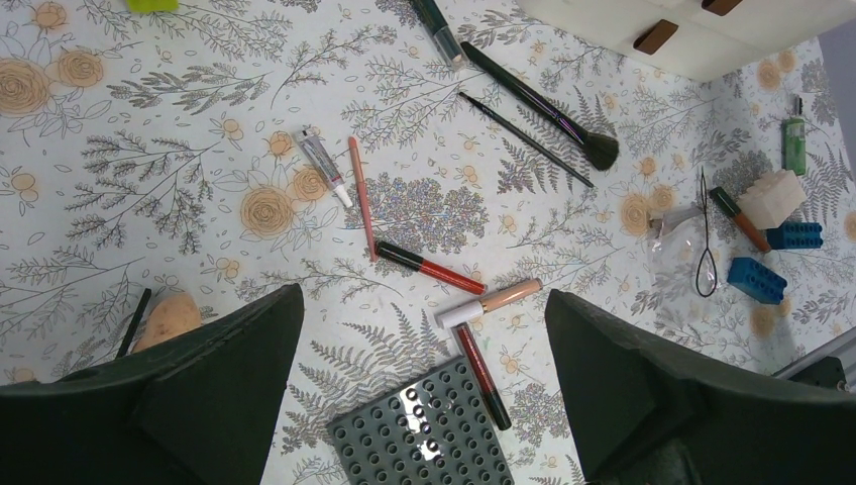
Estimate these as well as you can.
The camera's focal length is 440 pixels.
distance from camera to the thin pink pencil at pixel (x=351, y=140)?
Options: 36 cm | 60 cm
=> 36 cm
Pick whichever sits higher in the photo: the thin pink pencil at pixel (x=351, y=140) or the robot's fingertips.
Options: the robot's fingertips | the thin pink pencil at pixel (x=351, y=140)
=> the thin pink pencil at pixel (x=351, y=140)
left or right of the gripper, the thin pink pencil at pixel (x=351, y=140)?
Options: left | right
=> left
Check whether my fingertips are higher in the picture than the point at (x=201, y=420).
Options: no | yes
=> yes
